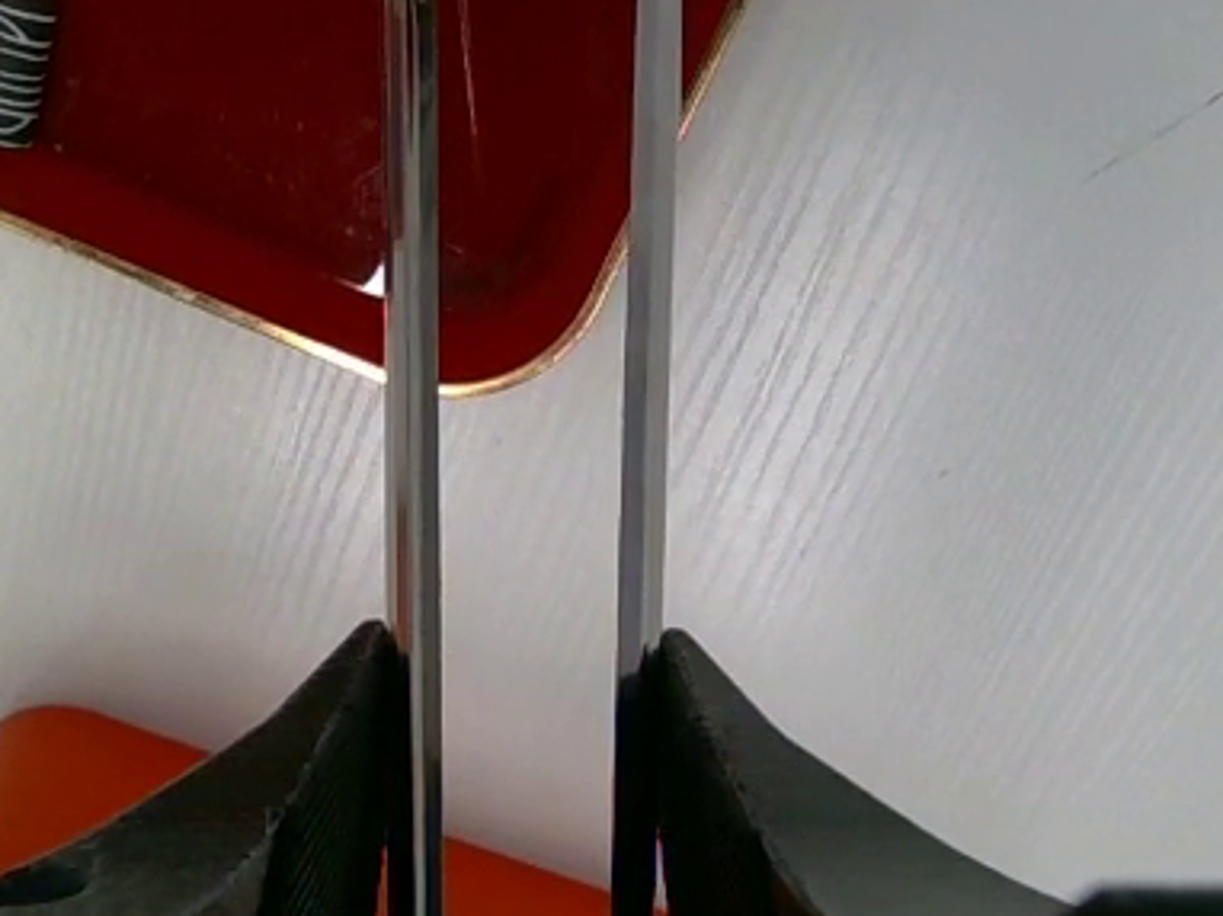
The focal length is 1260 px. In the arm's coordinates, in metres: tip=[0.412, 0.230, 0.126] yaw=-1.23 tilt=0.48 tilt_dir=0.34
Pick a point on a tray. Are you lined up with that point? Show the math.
Tray: at (225, 148)
Going straight down, the gripper lands at: (532, 376)
Offset right in the picture: about -0.056 m
Offset up in the picture: about 0.044 m
Picture right, in the arm's axes = (cos(yaw), sin(yaw)) = (cos(-1.23), sin(-1.23)) = (0.334, -0.942)
Picture up, in the arm's axes = (-sin(yaw), cos(yaw)) = (0.942, 0.334)
Move = offset right * picture right + offset up * picture up = -0.056 * (0.334, -0.942) + 0.044 * (0.942, 0.334) = (0.023, 0.067) m
Goal = tip + move = (0.412, 0.230) + (0.023, 0.067) = (0.435, 0.297) m
Distance to move = sqrt(0.023^2 + 0.067^2) = 0.071 m
Lined up (within 0.02 m)? 0.071 >= 0.02, so no
